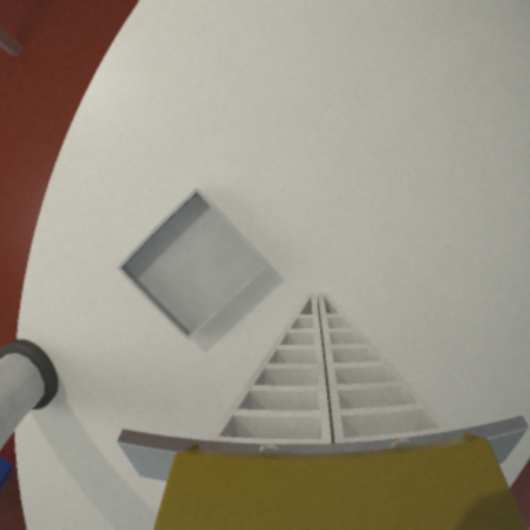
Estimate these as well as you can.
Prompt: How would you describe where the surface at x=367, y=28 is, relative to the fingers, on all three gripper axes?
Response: 7.9 centimeters to the right, 21.7 centimeters up and 27.6 centimeters forward.

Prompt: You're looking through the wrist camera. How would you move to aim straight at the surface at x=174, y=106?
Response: 13.7 centimeters to the left and 11.0 centimeters up, roughly.

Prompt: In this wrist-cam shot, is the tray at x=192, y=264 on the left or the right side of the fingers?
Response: Looks like left.

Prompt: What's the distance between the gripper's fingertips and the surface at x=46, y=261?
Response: Distance is 31.0 centimeters.

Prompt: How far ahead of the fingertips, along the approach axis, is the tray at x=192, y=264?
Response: 14.7 centimeters or so.

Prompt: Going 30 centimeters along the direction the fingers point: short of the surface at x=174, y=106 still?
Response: no

